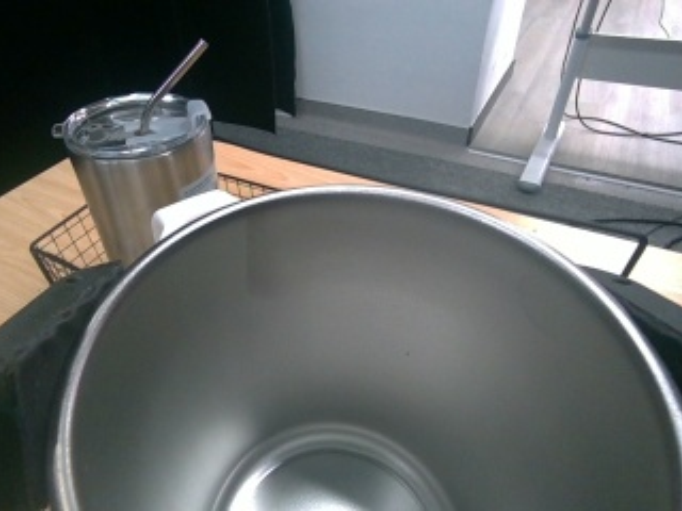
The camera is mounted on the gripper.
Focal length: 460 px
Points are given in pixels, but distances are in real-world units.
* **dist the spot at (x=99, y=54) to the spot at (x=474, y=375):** 1.452 meters
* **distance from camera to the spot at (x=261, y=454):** 0.099 meters
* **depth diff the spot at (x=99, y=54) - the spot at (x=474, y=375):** 1.132 meters
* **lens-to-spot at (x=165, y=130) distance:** 0.267 meters
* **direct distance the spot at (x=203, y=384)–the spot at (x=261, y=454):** 0.024 meters
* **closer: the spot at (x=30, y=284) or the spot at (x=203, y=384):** the spot at (x=203, y=384)
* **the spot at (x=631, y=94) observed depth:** 2.174 meters
